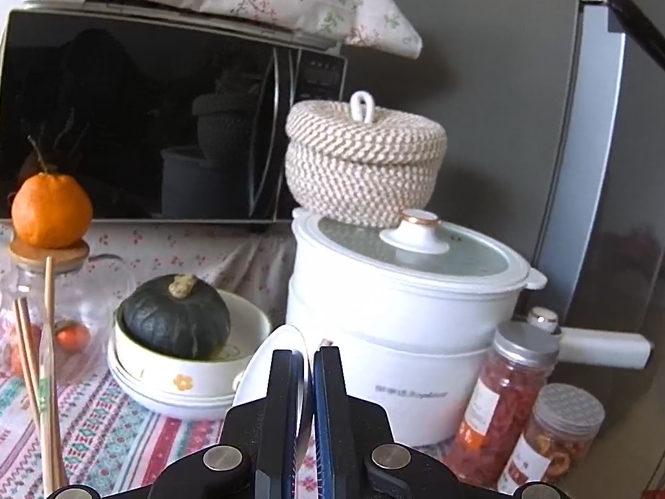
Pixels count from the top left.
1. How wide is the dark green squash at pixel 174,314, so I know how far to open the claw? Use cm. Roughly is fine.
10 centimetres
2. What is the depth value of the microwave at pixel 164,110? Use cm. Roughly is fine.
56 centimetres
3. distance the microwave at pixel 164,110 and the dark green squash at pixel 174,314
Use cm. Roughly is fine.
27 centimetres
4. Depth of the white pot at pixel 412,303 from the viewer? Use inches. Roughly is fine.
14 inches
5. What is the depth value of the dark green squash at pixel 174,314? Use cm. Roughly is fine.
41 centimetres
